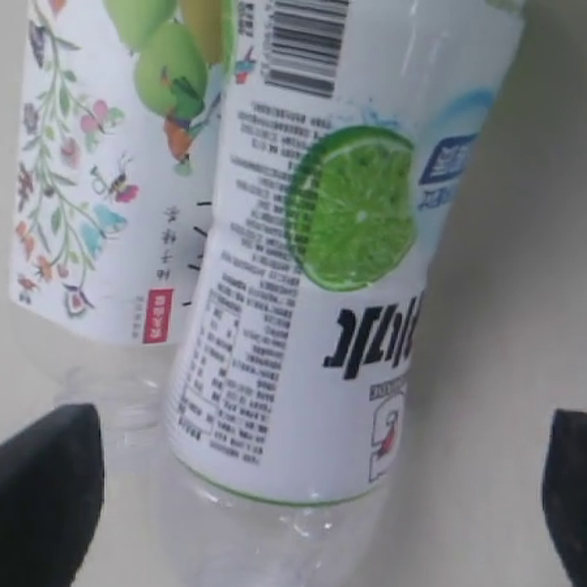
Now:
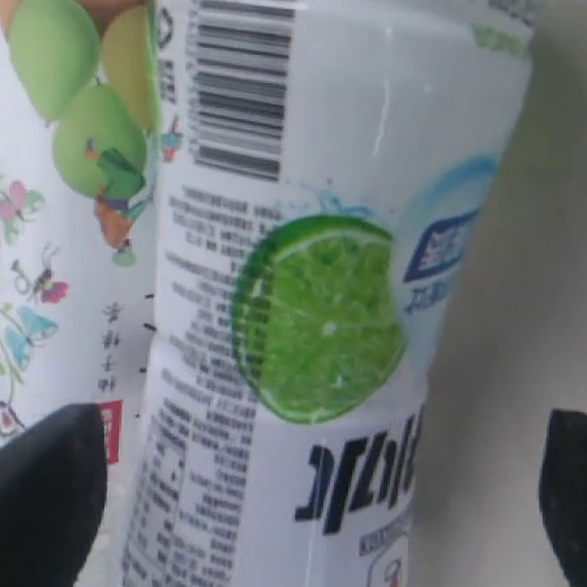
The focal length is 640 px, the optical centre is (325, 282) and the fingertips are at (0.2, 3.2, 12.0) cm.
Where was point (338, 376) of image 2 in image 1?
[365, 255]
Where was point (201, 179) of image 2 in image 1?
[269, 96]
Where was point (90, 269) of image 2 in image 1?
[157, 176]
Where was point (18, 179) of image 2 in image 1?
[102, 98]
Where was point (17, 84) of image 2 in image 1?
[107, 19]
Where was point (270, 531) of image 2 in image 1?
[304, 374]
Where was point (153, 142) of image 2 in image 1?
[222, 70]
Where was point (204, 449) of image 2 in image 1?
[256, 310]
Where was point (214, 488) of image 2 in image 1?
[263, 340]
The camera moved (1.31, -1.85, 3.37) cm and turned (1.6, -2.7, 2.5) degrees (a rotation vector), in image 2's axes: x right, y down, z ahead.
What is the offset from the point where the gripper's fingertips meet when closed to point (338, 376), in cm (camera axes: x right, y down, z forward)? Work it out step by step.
Match in image 1: (365, 255)
Lens distortion: small
With the camera's turn undone = (365, 255) rotated by (-1.6, 2.7, -2.5) degrees = (395, 270)
Disparity in y = 270 - 376 = -106 px
Pixels from centre = 270 - 282 = -12 px
Depth = (focal length * move down - pixels from centre * move ahead) / disparity = (640 * (-1.85) - (-12) * 3.37) / (-106) = (-1184 - (-40.44)) / (-106) = -1143.56 / (-106) = 10.8 cm
Right of the camera = (x - centre x) * depth / focal length = (338 - 325) * 10.8 / 640 = 0.2 cm
Down from the camera = (y - centre y) * depth / focal length = (376 - 282) * 10.8 / 640 = 1.6 cm
From the fingertips = (right, down, depth) - fingertips = (0.2, 1.6, 10.8) - (0.2, 3.2, 12.0) = (0.0, -1.6, -1.2) cm
Would closing now pinch that exact spot? no
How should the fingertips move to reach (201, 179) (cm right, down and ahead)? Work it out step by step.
Match in image 1: (269, 96)
Lens distortion: small
With the camera's turn undone = (269, 96) rotated by (-1.6, 2.7, -2.5) degrees = (292, 118)
Disparity in x = 292 - 201 = 91 px
Pixels from centre = 292 - 325 = -33 px
Depth = (focal length * move right - pixels from centre * move ahead) / disparity = (640 * 1.31 - (-33) * 3.37) / 91 = (838.4 - (-111.21)) / 91 = 949.61 / 91 = 10.4 cm
Right of the camera = (x - centre x) * depth / focal length = (201 - 325) * 10.4 / 640 = -2.0 cm
Down from the camera = (y - centre y) * depth / focal length = (179 - 282) * 10.4 / 640 = -1.7 cm
From the fingertips = (right, down, depth) - fingertips = (-2.0, -1.7, 10.4) - (0.2, 3.2, 12.0) = (-2.2, -4.9, -1.6) cm
Would closing now pinch that exact spot? no
